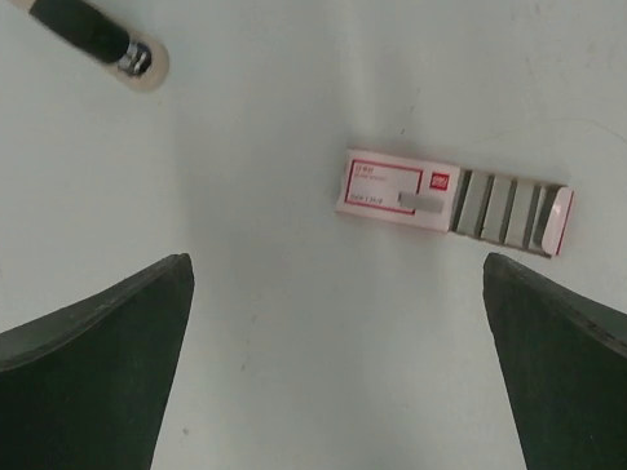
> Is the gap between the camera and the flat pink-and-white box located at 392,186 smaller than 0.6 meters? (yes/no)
yes
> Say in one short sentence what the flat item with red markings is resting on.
It is resting on a plain, pale grey surface.
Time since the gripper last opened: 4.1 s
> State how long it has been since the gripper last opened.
It has been 4.1 s since the gripper last opened.
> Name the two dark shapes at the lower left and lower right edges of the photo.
The gripper's fingers
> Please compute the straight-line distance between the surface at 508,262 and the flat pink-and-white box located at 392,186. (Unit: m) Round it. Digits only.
0.17
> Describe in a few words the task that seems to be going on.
Probably reaching to pick something up
